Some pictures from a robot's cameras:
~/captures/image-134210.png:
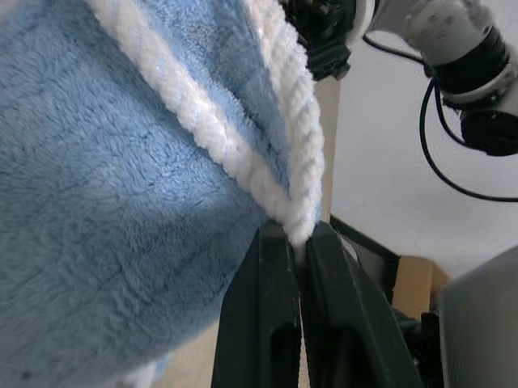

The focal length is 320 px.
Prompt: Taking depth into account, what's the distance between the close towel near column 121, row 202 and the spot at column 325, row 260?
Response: ~2.3 inches.

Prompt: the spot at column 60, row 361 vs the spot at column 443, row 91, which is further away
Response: The spot at column 443, row 91.

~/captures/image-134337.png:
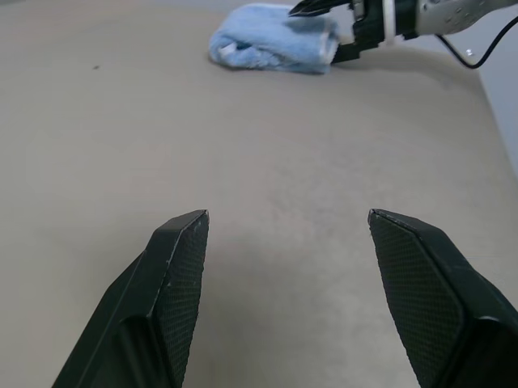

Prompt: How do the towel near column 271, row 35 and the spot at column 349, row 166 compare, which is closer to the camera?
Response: The spot at column 349, row 166.

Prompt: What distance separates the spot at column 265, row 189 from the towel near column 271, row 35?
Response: ~8.7 inches.

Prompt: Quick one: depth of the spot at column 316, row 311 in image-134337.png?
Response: ~6.5 inches.

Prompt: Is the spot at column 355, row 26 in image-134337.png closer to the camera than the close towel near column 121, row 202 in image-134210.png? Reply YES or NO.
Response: NO.

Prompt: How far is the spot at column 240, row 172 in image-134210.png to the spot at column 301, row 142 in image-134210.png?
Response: ~0.8 inches.

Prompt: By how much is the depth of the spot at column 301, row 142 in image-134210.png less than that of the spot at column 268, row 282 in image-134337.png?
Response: 3.5 inches.

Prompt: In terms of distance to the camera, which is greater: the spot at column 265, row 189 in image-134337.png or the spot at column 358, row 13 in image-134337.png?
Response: The spot at column 358, row 13 in image-134337.png.

